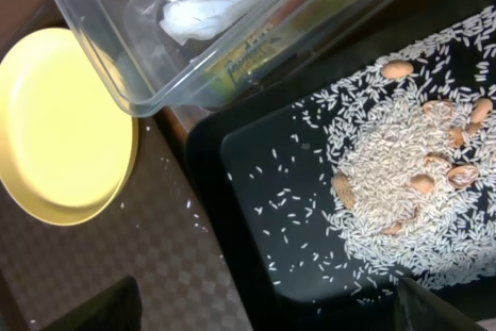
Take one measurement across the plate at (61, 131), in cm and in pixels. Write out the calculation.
Physical size ≈ 17.9 cm
Opposite edges: (2, 61), (107, 205)
Apparent size = √((107 − 2)² + (205 − 61)²) = 178 px
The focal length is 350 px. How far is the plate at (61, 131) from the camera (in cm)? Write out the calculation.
Depth = focal length × physical size / apparent size = 350 × 17.9 / 178 = 35.2 cm
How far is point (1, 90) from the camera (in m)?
0.35
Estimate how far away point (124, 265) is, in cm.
33.9
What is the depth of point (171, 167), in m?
0.31
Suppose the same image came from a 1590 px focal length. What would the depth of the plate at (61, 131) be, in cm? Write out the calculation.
Depth = focal length × physical size / apparent size = 1590 × 17.9 / 178 = 159.9 cm
